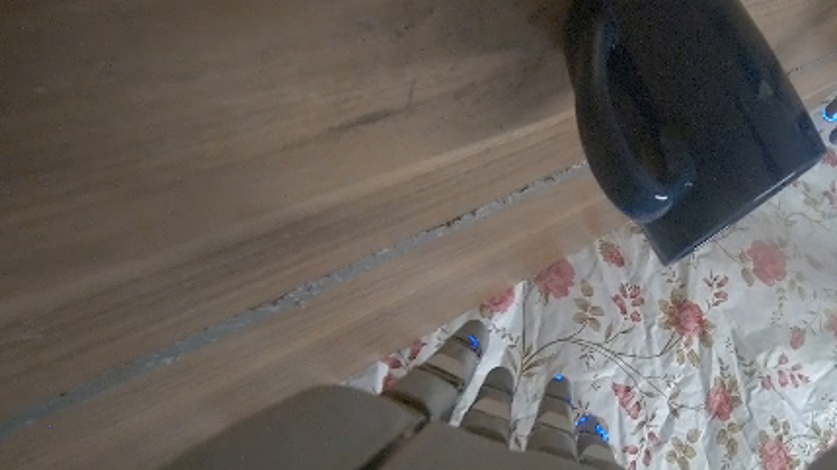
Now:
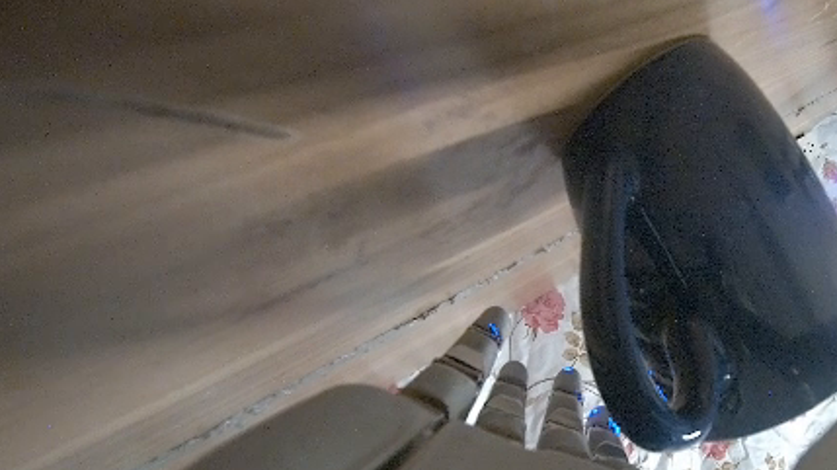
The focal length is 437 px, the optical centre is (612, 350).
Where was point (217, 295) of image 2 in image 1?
[317, 92]
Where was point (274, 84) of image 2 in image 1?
out of view
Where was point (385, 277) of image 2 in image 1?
[425, 141]
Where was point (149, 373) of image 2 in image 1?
[260, 172]
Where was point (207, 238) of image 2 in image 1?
[323, 18]
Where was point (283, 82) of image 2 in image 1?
out of view
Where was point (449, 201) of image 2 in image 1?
[477, 59]
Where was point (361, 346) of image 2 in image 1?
[399, 242]
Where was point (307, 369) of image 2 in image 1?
[356, 250]
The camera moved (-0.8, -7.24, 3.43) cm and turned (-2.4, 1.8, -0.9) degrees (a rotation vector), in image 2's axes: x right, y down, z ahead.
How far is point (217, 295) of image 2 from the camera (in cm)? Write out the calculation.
Same point in image 1: (317, 92)
Lens distortion: small, but non-square pixels can throw off triangulation
Depth by eye ≈ 10.0 cm
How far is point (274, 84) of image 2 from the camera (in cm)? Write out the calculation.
Same point in image 1: out of view, so can't triangulate
Depth by eye ≈ 6.0 cm
